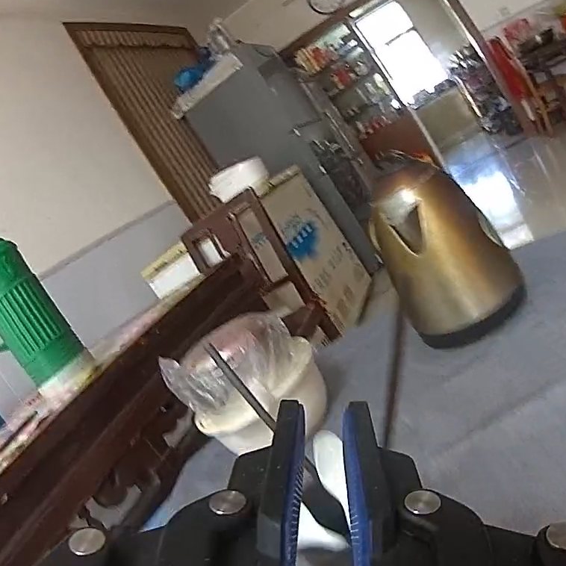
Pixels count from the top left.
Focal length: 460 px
(1) how long the bronze kettle at (458, 282) in real life
Use cm. Reply in plain English.
Solution: 21.7 cm, roughly.
(2) How wide is the bronze kettle at (458, 282), so I know how far to open the claw, in cm? Reply in plain English.
Solution: Best guess: 13.5 cm.
(3) Between the bronze kettle at (458, 282) and the green jug at (13, 299), which is nearer the lens? Reply in plain English.
Solution: Looks like the bronze kettle.
